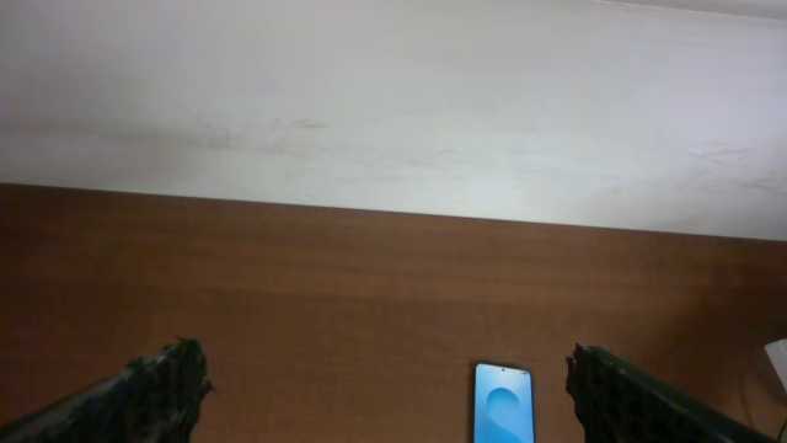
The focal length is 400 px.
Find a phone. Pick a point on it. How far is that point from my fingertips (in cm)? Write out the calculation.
Where the fingertips would meet: at (390, 364), depth ≈ 9.5 cm
Phone: at (504, 423), depth ≈ 48.5 cm
Ahead = object depth − fingertip depth = 48.5 − 9.5 = 39.0 cm
Right of the fingertips ≈ 13.5 cm
Down from the fingertips ≈ 21.2 cm
Straight-line distance = √(ahead² + right² + down²) = √(39.0² + 13.5² + 21.2²) = 46.4 cm
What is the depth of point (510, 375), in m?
0.519
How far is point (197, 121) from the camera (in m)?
0.500
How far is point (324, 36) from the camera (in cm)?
40.3
